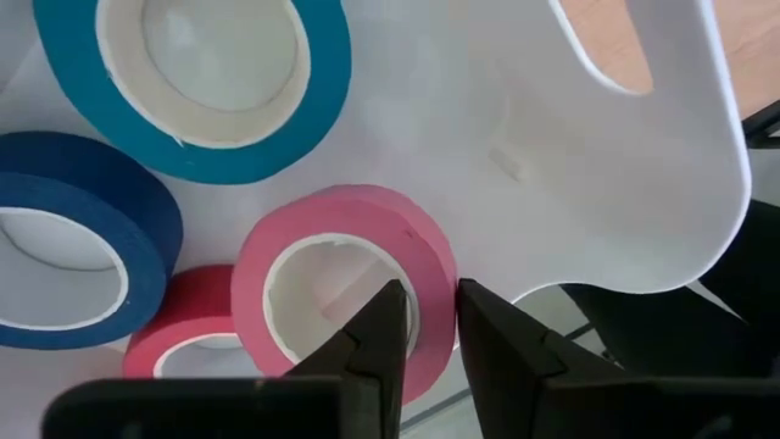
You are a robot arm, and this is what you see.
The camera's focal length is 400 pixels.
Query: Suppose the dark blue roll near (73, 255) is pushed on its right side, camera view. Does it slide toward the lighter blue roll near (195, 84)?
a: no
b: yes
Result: a
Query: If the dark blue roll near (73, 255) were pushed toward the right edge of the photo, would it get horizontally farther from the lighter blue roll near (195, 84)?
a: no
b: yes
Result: a
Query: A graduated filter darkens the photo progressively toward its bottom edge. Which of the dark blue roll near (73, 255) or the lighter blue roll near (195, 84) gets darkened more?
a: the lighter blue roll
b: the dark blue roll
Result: b
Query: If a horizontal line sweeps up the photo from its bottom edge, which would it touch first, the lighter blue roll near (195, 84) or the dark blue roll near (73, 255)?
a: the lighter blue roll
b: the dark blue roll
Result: b
